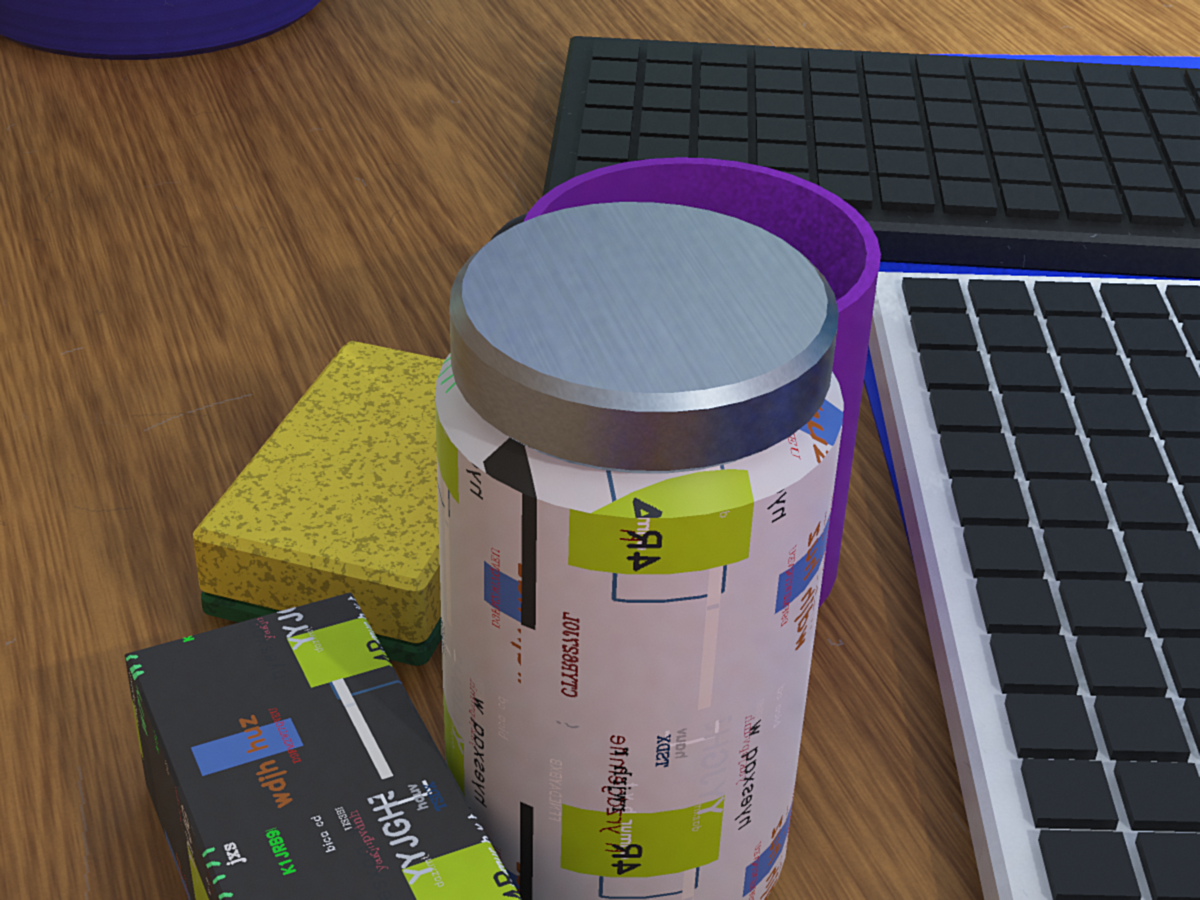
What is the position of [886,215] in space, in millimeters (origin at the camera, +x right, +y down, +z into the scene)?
(88, -72, 561)

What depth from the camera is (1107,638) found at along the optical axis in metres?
0.40

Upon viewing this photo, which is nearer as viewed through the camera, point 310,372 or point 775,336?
point 775,336

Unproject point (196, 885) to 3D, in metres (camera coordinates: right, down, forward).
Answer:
(-0.075, 0.081, 0.341)

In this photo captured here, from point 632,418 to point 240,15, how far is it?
17.70 inches

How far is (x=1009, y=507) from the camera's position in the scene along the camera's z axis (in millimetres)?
440

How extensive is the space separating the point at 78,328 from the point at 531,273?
0.865 ft

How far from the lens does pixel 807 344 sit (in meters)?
0.28

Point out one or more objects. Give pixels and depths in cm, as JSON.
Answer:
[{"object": "sponge", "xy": [339, 506], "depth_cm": 42.2}]

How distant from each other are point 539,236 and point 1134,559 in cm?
18.8

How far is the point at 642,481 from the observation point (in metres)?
0.28

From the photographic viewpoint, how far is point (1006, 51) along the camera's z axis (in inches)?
27.57

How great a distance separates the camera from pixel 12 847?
0.37 meters

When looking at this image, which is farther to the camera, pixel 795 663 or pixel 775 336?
pixel 795 663

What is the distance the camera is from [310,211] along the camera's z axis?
58.4cm

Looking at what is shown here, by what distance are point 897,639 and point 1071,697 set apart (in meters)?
0.05

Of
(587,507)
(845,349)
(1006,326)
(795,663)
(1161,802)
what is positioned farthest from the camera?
(1006,326)

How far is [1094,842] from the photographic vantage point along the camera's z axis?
35.5 cm
